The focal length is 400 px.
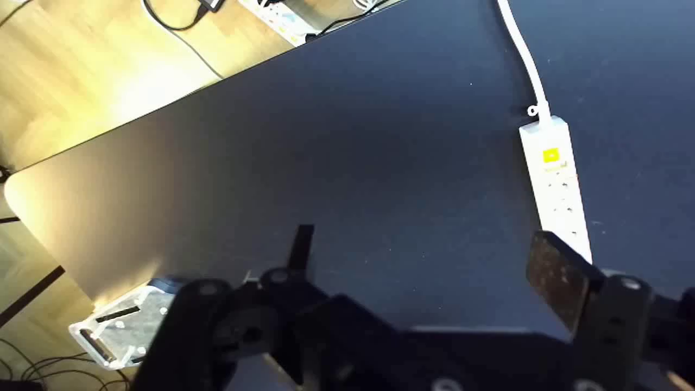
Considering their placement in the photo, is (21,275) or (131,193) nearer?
(131,193)

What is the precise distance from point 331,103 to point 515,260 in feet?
1.284

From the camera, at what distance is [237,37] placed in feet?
4.361

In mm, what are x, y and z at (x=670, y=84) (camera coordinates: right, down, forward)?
(415, -146, 516)

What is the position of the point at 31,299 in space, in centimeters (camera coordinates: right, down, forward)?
(-153.0, 49.0, 191.8)

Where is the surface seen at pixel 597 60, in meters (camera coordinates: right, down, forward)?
(0.315, -0.175, 0.507)

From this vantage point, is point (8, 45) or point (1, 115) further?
point (1, 115)

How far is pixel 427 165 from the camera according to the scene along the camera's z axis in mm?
587

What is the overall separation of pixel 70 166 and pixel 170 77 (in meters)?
0.886

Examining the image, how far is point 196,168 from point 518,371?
1.978 feet

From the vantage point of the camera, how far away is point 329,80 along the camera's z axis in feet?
1.780

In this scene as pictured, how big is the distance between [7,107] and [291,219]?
1.520 meters

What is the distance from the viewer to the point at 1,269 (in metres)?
1.889

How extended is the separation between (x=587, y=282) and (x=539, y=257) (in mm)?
28

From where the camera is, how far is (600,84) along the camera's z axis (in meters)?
0.521

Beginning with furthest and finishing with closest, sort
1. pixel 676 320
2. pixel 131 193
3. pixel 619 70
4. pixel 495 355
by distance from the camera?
pixel 131 193 > pixel 619 70 > pixel 676 320 > pixel 495 355

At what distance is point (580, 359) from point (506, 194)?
559mm

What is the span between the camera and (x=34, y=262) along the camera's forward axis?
1854 mm

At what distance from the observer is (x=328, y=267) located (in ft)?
2.236

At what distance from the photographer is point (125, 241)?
0.686 metres

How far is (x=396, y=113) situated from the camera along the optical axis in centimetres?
55.5

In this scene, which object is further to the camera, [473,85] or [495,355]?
[473,85]

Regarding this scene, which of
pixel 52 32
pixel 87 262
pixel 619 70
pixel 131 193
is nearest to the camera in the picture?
pixel 619 70
